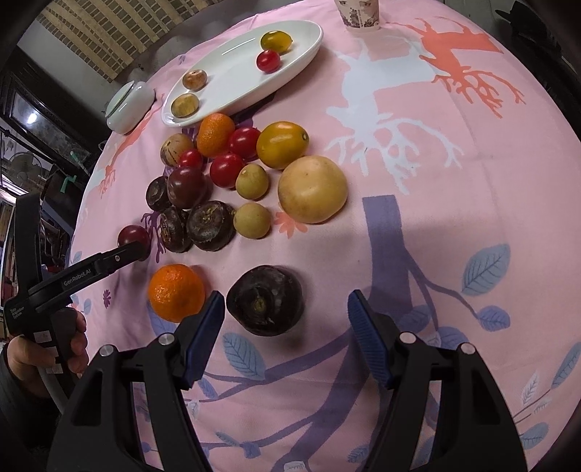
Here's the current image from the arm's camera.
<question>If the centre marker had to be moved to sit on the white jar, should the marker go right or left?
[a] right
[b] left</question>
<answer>b</answer>
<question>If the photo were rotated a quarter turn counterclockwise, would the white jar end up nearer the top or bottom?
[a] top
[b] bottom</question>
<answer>b</answer>
